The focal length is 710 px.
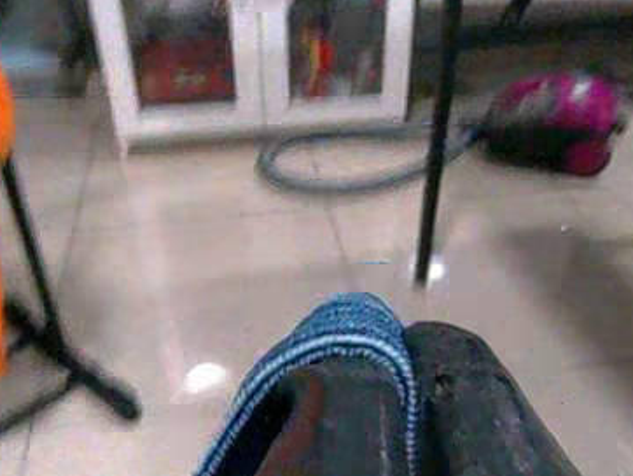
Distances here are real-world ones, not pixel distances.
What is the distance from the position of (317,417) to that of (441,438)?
0.040 feet

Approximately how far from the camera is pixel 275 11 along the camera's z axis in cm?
147.2

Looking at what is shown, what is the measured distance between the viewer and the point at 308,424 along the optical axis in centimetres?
6.6

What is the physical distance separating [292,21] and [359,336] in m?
1.487

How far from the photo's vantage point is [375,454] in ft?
0.201

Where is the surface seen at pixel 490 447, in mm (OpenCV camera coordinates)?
(16, 19, 63)

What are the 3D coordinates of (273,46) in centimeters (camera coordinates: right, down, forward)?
(-8.9, -39.6, 150.9)

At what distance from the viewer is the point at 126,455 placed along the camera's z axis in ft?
3.120

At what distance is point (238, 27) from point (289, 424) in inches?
58.55

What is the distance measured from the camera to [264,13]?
147.2cm

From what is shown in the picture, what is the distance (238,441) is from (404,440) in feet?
0.079

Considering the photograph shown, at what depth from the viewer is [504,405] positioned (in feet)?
0.230

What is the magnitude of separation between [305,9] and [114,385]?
874mm

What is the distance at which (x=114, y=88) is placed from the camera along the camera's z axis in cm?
150.3

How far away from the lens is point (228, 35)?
149.8cm

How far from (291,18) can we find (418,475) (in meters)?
1.507

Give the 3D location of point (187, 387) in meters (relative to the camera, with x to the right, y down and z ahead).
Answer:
(-0.191, 0.223, 1.046)

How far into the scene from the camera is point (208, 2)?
1463 millimetres
